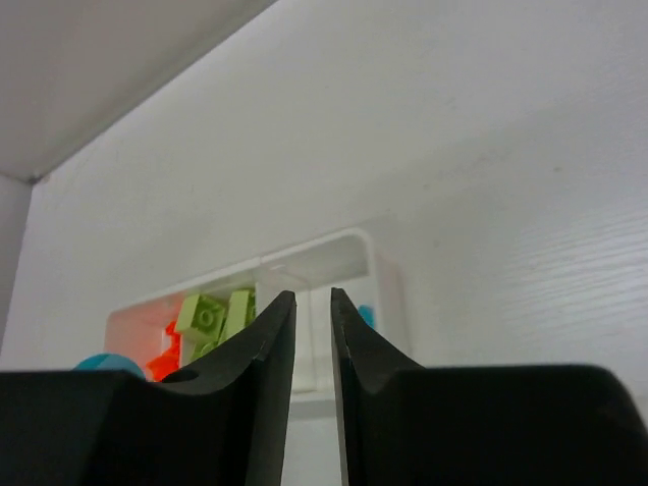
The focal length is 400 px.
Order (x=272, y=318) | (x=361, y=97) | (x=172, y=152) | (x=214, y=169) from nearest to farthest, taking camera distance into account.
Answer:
(x=272, y=318)
(x=361, y=97)
(x=214, y=169)
(x=172, y=152)

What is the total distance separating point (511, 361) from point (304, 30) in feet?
1.240

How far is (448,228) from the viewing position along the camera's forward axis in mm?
280

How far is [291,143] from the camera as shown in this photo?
0.390 meters

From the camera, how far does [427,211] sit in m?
0.292

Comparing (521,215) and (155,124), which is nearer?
(521,215)

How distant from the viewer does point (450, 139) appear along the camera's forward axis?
29.7cm

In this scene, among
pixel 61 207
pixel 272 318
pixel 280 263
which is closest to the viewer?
pixel 272 318

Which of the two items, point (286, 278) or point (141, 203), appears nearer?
point (286, 278)

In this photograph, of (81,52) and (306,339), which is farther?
(81,52)

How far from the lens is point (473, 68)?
303 mm

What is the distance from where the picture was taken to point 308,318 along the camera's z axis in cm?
32.1

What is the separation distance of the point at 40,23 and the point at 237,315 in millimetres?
459

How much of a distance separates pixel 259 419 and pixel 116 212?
55.4 cm

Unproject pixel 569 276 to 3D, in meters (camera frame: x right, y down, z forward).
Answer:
(0.143, 0.020, 0.231)

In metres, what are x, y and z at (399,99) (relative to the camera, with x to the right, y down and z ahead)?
(0.063, -0.119, 0.333)

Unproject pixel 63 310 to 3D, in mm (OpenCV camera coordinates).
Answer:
(-364, 94, 559)

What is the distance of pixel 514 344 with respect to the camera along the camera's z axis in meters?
0.238

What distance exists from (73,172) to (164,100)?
240mm

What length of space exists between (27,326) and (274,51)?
0.551m

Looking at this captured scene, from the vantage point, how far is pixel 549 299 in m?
0.234

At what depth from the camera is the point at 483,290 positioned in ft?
0.838

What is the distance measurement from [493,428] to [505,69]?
31.6 cm
